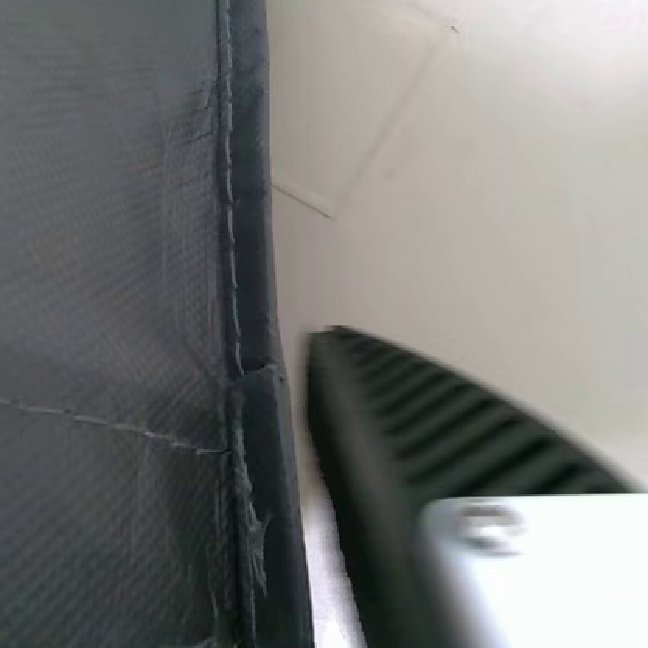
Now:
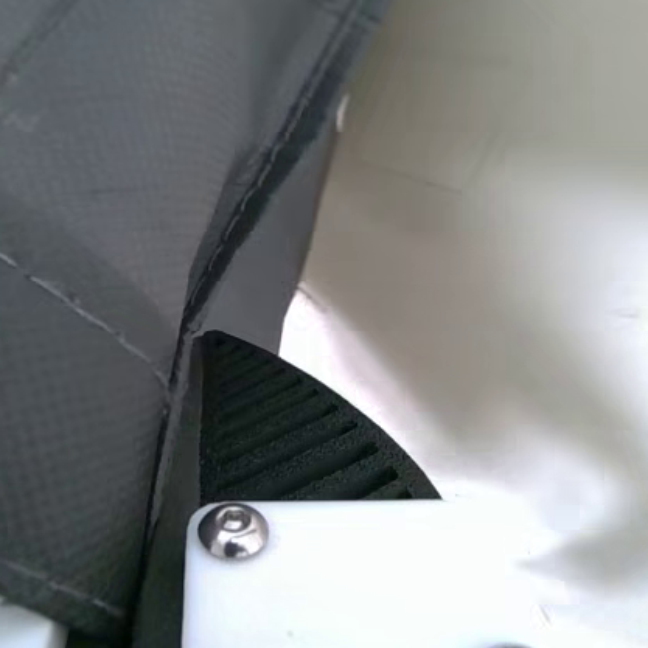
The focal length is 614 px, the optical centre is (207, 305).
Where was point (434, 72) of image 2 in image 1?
out of view
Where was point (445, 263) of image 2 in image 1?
[286, 317]
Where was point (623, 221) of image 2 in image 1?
[574, 314]
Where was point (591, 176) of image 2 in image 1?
[532, 224]
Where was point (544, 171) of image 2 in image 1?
[458, 199]
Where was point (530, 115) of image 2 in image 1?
[448, 98]
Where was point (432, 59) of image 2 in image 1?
out of view
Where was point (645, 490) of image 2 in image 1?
out of view
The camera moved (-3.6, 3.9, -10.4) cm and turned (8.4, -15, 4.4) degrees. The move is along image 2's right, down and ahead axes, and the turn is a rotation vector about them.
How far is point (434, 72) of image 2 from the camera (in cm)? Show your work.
Same point in image 1: out of view, so can't triangulate
Depth by eye ≈ 26.5 cm
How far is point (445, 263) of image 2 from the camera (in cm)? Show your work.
Same point in image 1: (286, 317)
Lens distortion: small
Corrected for the turn = (286, 317) rotated by (-8.4, 15, -4.4) degrees = (466, 399)
Disparity in y = 399 - 263 = 136 px
Pixels from centre = 399 - 305 = 94 px
Depth = (focal length · move down - pixels from centre · move ahead) / disparity = (614 · 3.9 - 94 · (-10.4)) / 136 = (2394.6 - (-977.6)) / 136 = 3372.2 / 136 = 24.8 cm
